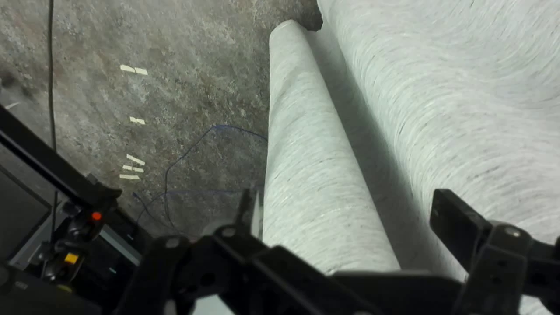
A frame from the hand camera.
<question>The grey floor at x=197, y=65 — depth?</question>
<answer>About 1.60 m from the camera.</answer>
<question>How far is the surface at x=161, y=215 from where the picture was taken?</question>
<answer>Roughly 2.21 m from the viewpoint.</answer>
<question>Let me know the depth of the surface at x=246, y=36.</question>
<answer>Its depth is about 1.51 m.</answer>
<question>Looking at this photo, what's the depth of the surface at x=200, y=189?</question>
<answer>It's 2.06 m away.</answer>
<question>What's the depth of the surface at x=75, y=96 in this frame?</question>
<answer>The surface at x=75, y=96 sits about 1.72 m away.</answer>
<question>depth of the surface at x=260, y=255</question>
<answer>I'd say 0.10 m.</answer>
